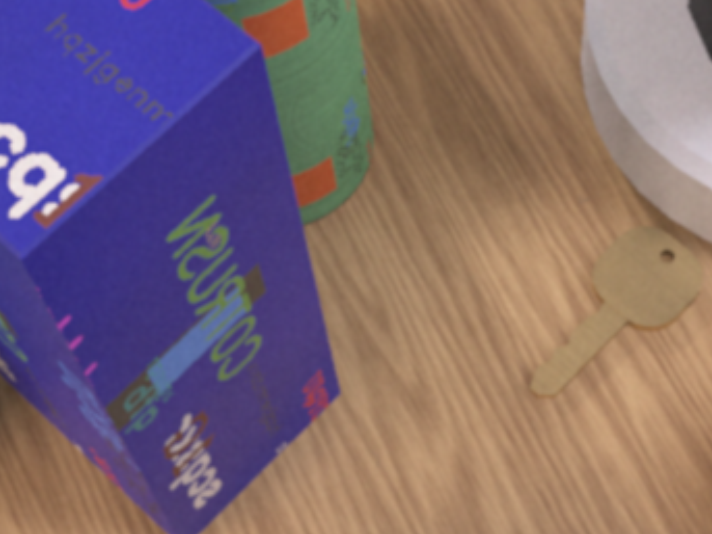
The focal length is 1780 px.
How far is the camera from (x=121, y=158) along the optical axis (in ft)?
0.983

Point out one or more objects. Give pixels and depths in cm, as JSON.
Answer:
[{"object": "key", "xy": [625, 300], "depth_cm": 45.7}, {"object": "box", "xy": [59, 152], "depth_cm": 30.1}]

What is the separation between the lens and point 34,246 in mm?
294

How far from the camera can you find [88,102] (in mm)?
305

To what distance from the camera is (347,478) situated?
1.463ft

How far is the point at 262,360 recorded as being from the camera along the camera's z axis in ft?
1.314

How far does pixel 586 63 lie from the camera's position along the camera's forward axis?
473 mm

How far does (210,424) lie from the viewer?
1.318 ft
